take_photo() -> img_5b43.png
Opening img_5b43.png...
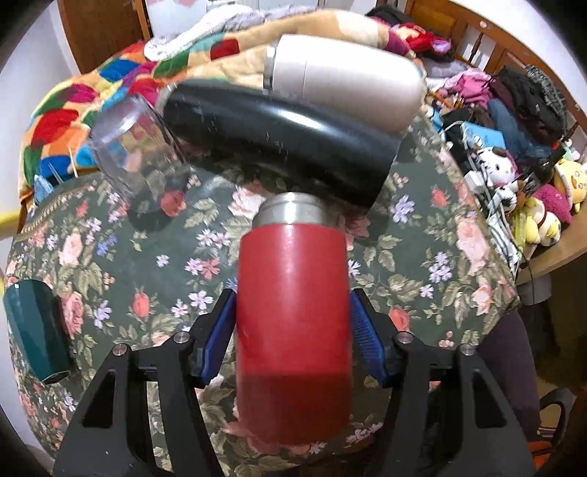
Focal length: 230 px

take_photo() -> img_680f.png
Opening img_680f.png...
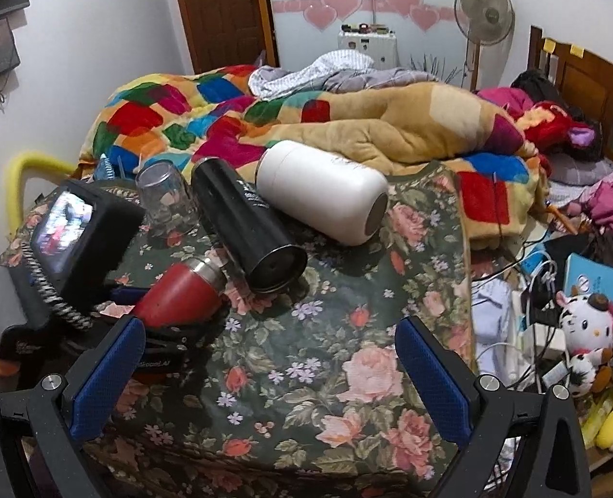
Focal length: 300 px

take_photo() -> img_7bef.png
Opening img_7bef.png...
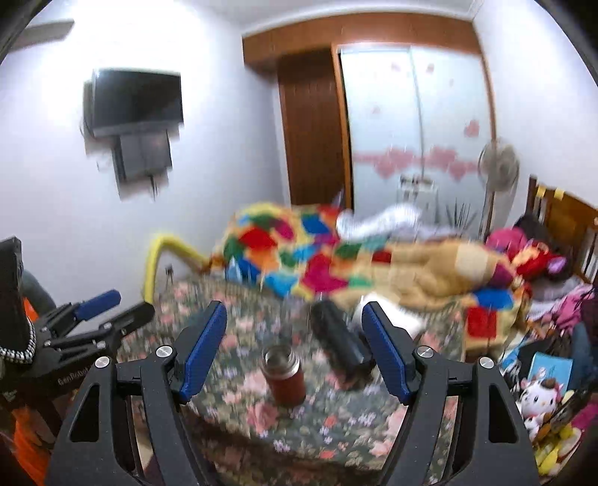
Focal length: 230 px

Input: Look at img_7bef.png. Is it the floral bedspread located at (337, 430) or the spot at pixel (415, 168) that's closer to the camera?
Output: the floral bedspread located at (337, 430)
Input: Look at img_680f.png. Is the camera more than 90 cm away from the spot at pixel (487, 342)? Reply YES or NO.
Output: NO
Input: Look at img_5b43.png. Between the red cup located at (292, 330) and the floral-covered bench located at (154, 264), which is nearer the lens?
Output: the red cup
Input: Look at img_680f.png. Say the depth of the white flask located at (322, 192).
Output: 28.2 cm
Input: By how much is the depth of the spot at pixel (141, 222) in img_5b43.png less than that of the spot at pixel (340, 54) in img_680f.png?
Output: 73.7 cm
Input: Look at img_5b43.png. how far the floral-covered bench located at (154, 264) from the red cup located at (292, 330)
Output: 12.5 cm
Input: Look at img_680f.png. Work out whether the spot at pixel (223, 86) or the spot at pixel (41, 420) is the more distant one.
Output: the spot at pixel (223, 86)
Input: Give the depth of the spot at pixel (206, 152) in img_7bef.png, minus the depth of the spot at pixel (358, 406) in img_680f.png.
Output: 151.7 cm
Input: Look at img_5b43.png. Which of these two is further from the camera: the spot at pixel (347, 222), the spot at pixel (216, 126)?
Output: the spot at pixel (347, 222)
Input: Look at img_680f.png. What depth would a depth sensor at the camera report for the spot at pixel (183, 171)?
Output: 60.3 cm
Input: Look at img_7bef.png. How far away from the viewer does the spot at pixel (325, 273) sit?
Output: 82.3 cm
